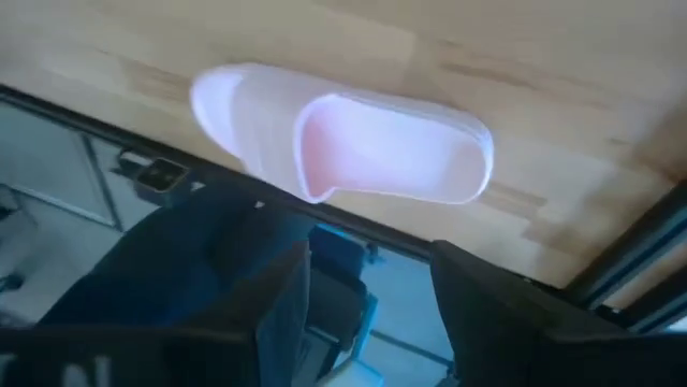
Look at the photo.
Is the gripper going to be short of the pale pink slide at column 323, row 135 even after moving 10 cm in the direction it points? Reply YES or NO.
YES
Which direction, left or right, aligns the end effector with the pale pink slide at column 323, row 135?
left
